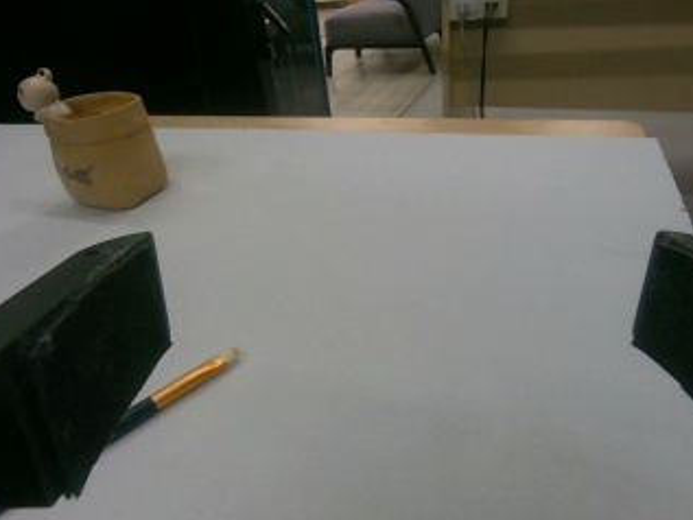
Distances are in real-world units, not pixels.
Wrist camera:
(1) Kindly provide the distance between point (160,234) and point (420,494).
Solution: 0.265 m or so.
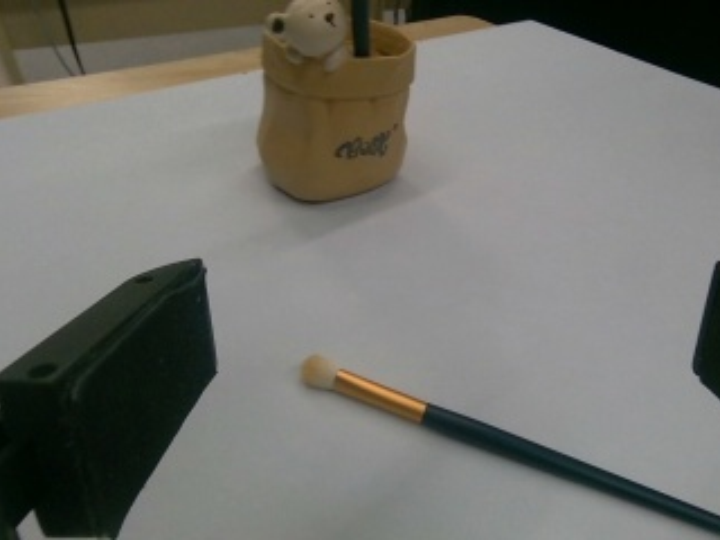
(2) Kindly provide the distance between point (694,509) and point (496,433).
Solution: 0.069 m or so.
